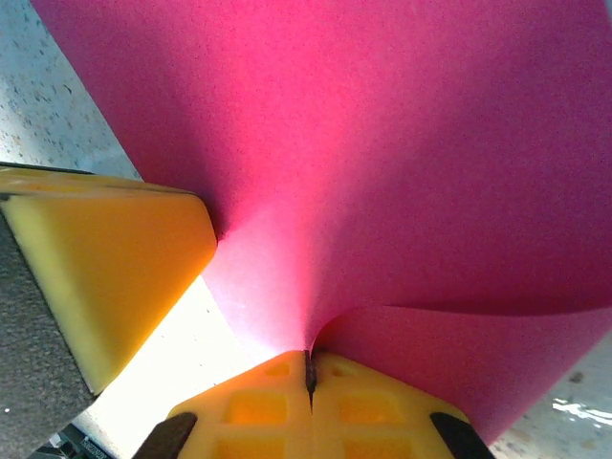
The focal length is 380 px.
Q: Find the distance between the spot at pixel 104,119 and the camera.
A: Around 10.0 cm.
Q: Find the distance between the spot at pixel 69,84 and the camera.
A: Around 10.3 cm.
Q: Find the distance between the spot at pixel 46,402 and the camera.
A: Around 5.7 cm.
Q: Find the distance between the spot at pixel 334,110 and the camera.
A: Around 6.1 cm.
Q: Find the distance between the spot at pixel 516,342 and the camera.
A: Around 5.9 cm.
